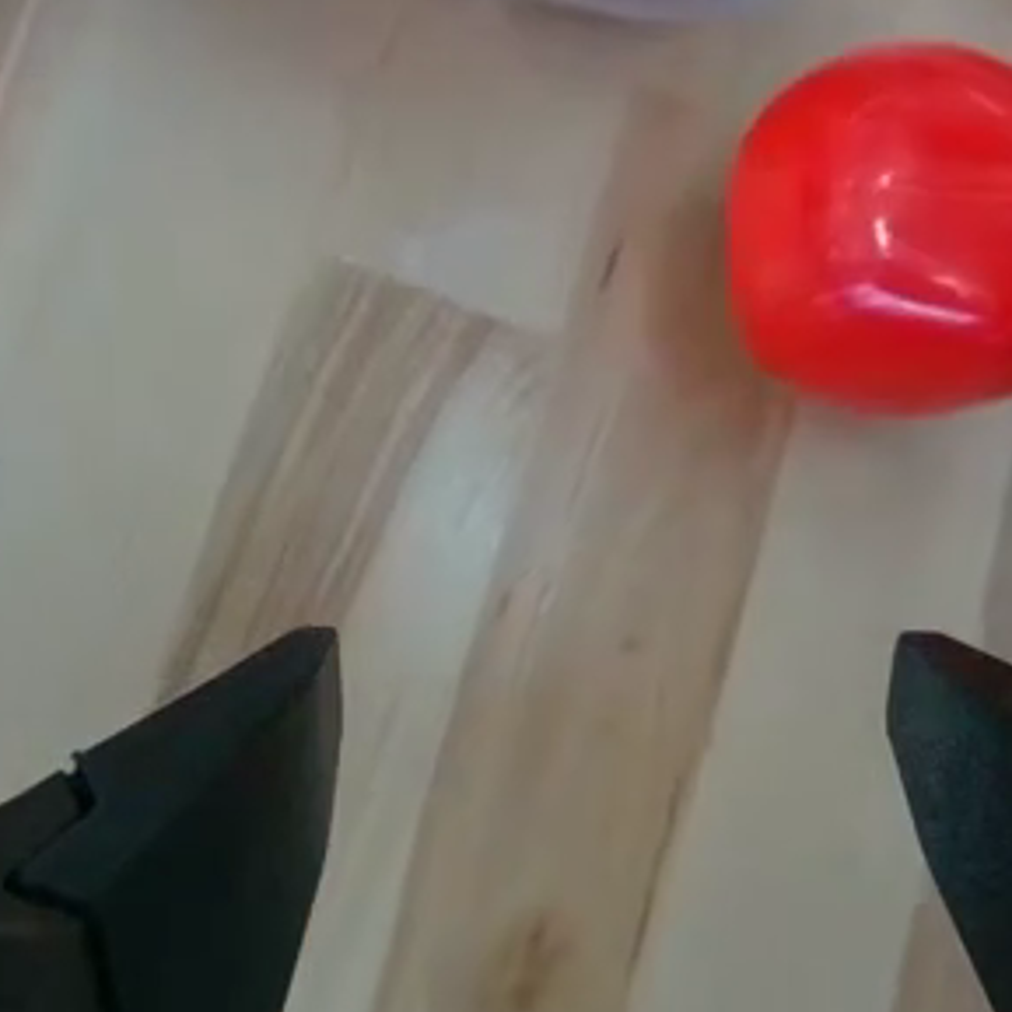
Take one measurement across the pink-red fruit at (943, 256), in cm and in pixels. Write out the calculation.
Physical size ≈ 5.3 cm
Opposite edges: (943, 43), (943, 411)
Size in the image = 411 − 43 = 368 px
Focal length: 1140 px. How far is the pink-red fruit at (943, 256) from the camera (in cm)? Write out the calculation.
Distance = focal length × physical size ÷ size in the image = 1140 × 5.3 ÷ 368 = 16.4 cm
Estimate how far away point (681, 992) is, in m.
0.186
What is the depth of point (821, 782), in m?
0.195
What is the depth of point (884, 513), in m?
0.202
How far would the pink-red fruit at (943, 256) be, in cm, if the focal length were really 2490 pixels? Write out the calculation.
Distance = focal length × physical size ÷ size in the image = 2490 × 5.3 ÷ 368 = 35.9 cm
